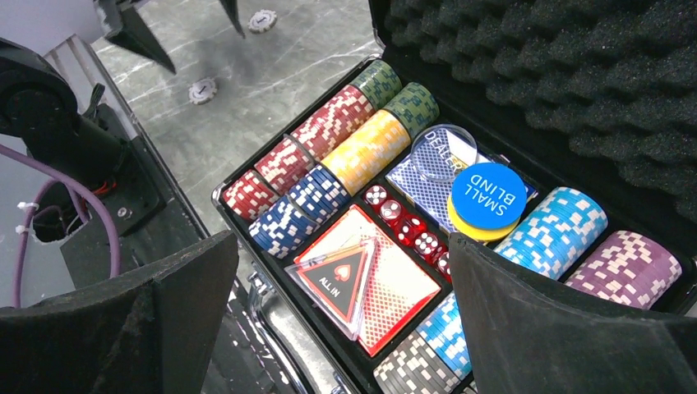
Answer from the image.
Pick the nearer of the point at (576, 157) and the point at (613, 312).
point at (613, 312)
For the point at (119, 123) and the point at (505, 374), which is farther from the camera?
point at (119, 123)
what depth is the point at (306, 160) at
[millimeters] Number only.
296
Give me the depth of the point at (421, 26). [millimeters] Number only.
282
